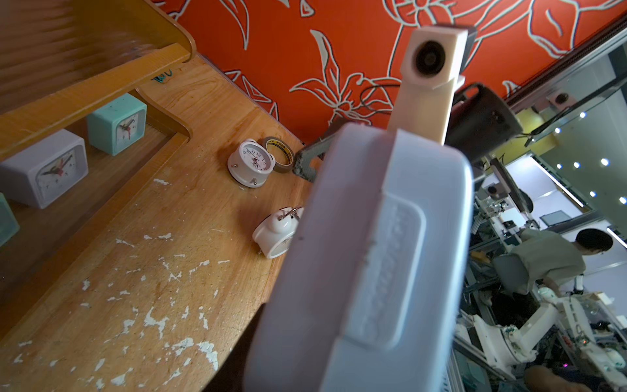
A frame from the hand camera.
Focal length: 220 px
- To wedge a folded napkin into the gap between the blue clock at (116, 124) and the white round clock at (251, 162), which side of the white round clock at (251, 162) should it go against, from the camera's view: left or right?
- Left.
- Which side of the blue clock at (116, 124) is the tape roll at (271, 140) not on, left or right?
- Left.
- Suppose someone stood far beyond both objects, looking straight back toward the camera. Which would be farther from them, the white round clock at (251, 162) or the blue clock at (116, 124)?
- The blue clock.
